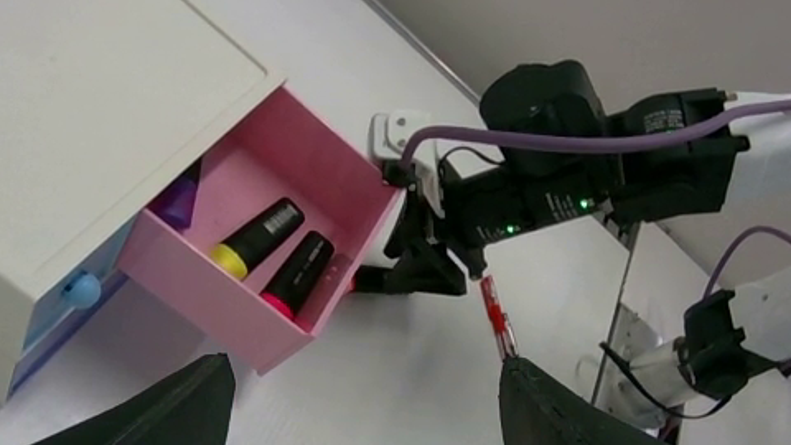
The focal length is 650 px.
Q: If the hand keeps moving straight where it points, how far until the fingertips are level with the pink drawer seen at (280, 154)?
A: Roughly 30.0 cm
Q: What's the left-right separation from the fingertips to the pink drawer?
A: Left 7.0 cm
